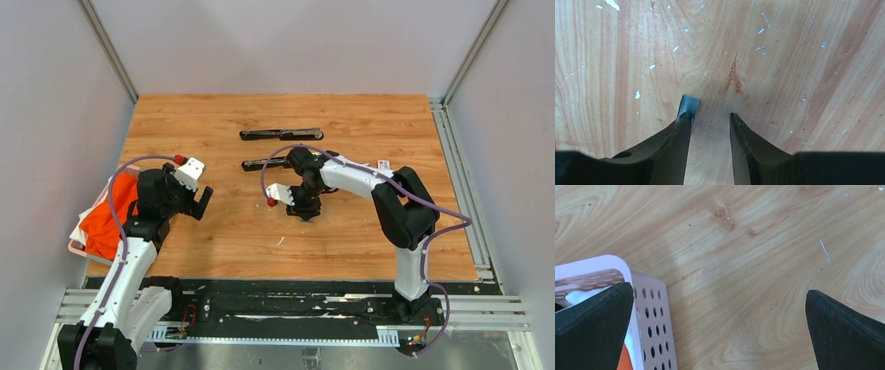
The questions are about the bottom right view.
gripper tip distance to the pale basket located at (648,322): 10 centimetres
